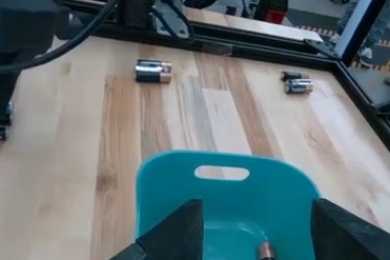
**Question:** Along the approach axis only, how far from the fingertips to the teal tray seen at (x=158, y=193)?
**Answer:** About 0.152 m

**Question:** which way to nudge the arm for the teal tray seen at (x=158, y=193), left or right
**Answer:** Left

